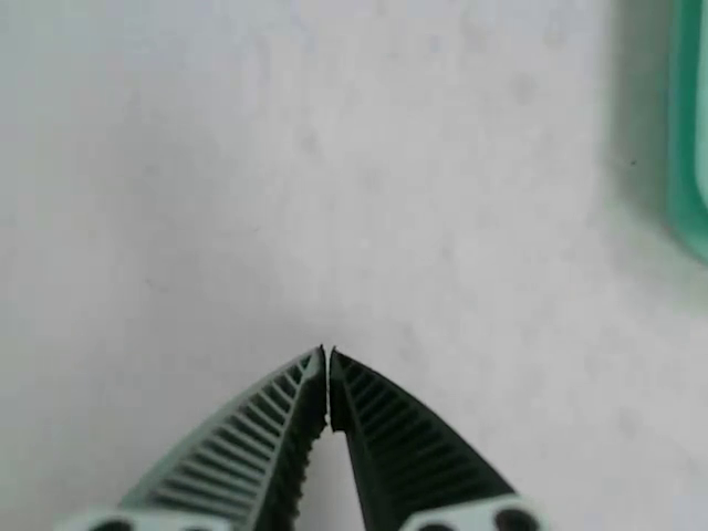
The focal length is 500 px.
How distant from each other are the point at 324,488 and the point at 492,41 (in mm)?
158

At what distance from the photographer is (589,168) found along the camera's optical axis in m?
0.160

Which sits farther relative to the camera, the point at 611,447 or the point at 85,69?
the point at 85,69

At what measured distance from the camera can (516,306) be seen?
0.158 metres

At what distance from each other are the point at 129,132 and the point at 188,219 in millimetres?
43

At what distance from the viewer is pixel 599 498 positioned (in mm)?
147

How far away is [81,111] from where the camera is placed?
0.195m

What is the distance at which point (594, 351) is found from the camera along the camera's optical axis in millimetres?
152

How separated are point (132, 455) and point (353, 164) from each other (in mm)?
125

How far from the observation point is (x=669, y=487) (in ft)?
0.473

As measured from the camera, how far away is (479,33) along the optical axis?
172 mm

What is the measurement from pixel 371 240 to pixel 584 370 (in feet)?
0.253

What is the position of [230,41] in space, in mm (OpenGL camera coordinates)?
(-47, 84, -188)

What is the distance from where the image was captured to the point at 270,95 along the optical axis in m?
0.182

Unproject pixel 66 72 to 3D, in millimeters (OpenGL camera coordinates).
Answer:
(-114, 77, -198)

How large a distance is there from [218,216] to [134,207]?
3.3 cm

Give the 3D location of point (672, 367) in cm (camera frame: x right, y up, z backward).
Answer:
(9.4, -3.0, -14.8)

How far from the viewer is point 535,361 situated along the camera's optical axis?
15.4 centimetres

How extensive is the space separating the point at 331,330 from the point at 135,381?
7.1cm
